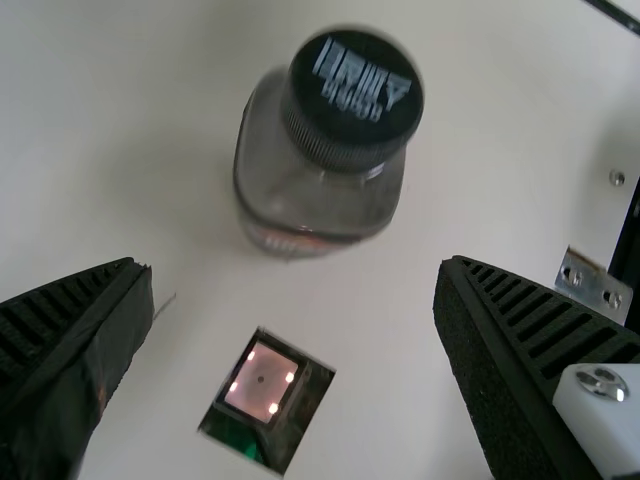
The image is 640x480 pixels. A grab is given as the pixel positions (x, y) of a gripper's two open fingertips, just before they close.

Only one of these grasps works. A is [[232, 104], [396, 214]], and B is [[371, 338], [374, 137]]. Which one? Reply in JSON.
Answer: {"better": "A", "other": "finger_hits_object"}

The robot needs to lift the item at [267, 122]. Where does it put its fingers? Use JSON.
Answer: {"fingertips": [[242, 82], [420, 181]]}

